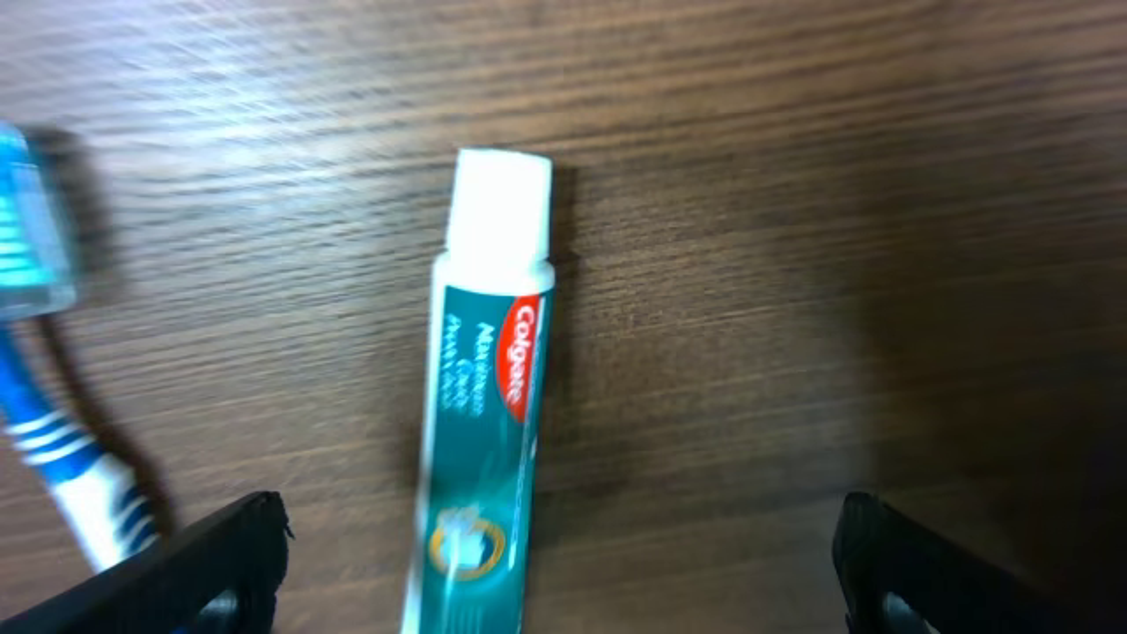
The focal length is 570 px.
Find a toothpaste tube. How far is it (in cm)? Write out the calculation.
Position in the image: (495, 273)
Edge pixels: (428, 389), (539, 399)
Apparent size = √((539 - 428)² + (399 - 389)²) = 111 px
Real size ≈ 2.0 cm
Distance = focal length × real size / apparent size = 570 × 2.0 / 111 = 10.3 cm
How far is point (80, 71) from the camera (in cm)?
10.6
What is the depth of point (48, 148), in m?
0.109
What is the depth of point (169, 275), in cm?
11.6
